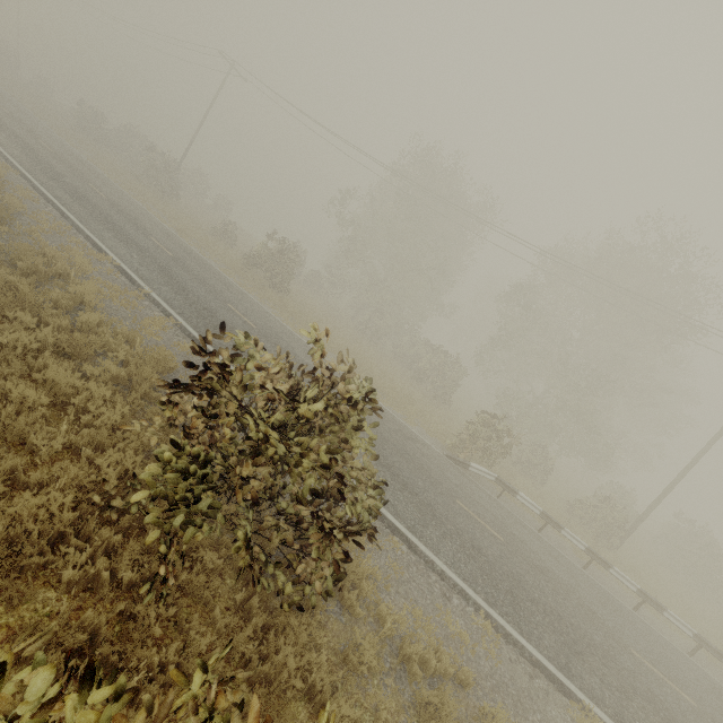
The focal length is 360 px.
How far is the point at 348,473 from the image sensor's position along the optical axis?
458cm

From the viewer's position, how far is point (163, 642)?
4.24m

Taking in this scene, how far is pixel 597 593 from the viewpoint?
12.2m

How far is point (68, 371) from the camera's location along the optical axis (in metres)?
6.35

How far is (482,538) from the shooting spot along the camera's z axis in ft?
34.5

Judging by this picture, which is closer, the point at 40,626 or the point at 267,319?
the point at 40,626

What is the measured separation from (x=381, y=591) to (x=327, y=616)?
145 centimetres

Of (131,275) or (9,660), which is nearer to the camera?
(9,660)

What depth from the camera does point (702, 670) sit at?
12016mm

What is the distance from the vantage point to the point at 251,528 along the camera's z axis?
4418 millimetres

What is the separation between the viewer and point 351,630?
5.65 meters

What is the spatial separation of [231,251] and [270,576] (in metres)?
25.2

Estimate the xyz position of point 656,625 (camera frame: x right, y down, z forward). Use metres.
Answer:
(11.17, 9.97, 13.66)

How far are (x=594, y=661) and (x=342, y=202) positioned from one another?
29475 mm

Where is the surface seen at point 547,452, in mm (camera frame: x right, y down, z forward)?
(10691, 5232, 20797)

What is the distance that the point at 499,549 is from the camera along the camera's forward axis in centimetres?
1053

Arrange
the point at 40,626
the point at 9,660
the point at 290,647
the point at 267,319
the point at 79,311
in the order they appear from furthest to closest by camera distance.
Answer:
the point at 267,319 > the point at 79,311 > the point at 290,647 > the point at 40,626 > the point at 9,660

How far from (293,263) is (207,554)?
70.7ft

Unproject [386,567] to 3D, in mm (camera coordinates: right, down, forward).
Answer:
(519, 4211, 7383)

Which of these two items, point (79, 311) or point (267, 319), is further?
point (267, 319)

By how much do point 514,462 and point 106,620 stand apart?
68.5 ft

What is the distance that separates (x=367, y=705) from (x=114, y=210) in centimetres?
2094

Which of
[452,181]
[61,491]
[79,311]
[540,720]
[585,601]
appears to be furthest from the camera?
[452,181]
